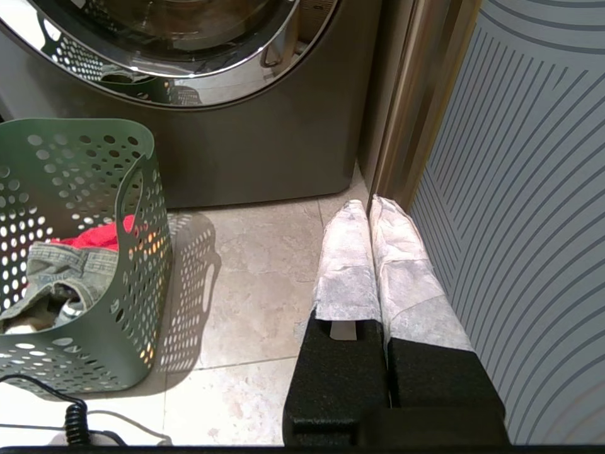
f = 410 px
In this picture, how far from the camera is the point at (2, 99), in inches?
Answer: 28.9 inches
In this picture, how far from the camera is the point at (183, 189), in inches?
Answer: 35.9 inches
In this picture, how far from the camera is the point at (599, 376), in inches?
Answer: 9.3 inches
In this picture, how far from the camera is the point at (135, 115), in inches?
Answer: 30.0 inches
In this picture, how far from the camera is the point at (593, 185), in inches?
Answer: 9.0 inches
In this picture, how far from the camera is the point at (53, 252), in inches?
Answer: 26.3 inches
